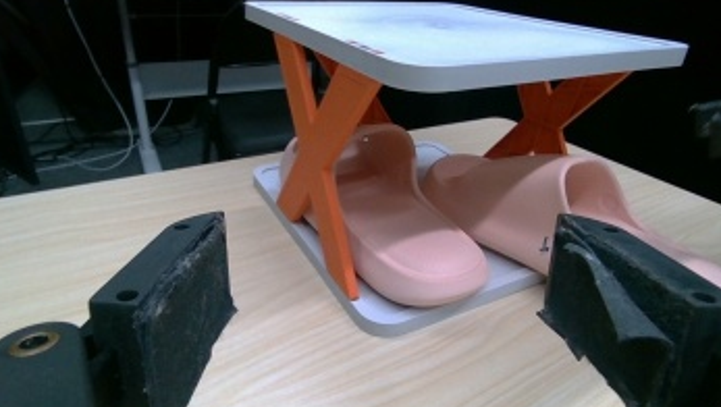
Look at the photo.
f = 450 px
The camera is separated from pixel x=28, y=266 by 0.329 metres.
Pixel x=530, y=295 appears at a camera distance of 0.341 metres.
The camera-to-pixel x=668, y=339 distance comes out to 0.068 metres.
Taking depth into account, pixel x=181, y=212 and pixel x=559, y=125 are 0.352 metres apart.
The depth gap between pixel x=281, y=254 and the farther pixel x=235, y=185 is 0.097 metres.
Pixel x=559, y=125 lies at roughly 0.411 metres from the camera.
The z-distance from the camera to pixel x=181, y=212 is 0.410 metres.
